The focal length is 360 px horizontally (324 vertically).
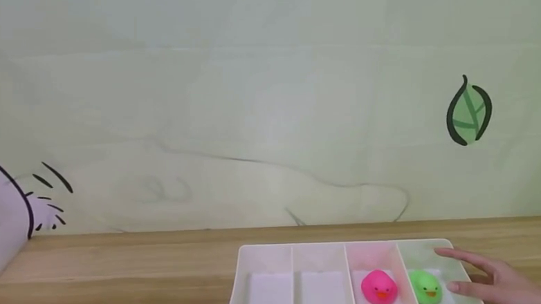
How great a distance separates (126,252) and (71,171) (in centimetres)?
17.0

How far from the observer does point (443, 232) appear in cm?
57.4

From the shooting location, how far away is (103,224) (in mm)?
642

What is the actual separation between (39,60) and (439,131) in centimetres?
52.1

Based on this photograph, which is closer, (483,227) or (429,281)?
(429,281)

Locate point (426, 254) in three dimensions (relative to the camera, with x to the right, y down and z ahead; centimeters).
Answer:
(22.0, 16.2, 48.9)

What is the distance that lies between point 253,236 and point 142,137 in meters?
0.262

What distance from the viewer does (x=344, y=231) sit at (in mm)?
609

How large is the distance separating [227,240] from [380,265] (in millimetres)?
261

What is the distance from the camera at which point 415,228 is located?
59.2 cm

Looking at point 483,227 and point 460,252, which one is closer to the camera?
point 460,252

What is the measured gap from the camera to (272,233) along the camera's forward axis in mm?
626

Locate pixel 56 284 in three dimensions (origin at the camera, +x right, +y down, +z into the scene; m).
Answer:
(-0.316, 0.219, 0.554)

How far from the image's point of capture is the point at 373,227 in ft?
2.007

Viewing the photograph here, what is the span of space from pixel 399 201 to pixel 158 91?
1.355 ft

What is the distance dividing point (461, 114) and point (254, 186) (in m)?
0.326

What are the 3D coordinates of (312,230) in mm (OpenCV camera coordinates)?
(74, 152, 620)

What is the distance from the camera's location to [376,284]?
1.488 ft

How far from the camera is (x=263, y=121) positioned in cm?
49.4

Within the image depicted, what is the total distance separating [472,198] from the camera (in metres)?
0.568
